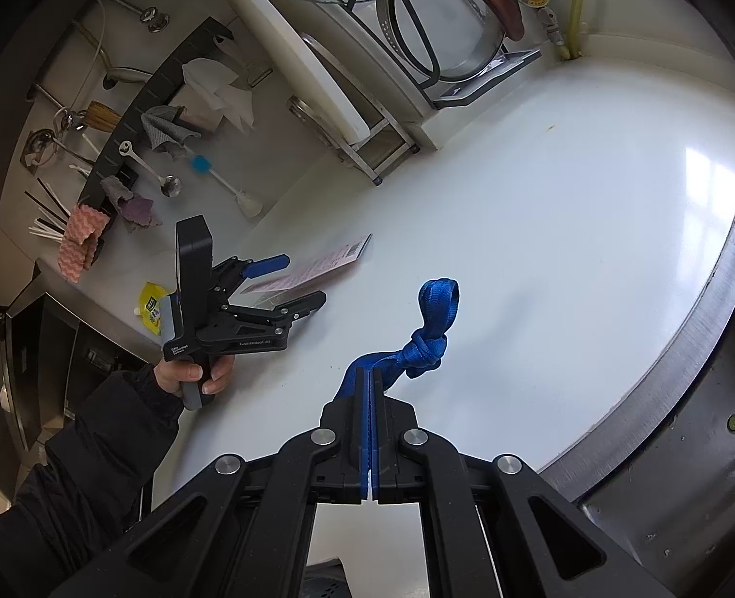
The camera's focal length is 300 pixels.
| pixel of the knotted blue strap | (x=426, y=337) |
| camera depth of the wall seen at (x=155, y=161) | 17.2in |
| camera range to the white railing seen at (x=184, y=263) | can't see any white railing |
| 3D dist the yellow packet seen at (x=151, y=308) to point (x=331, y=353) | 24.2in |
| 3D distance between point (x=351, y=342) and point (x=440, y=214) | 5.5in |
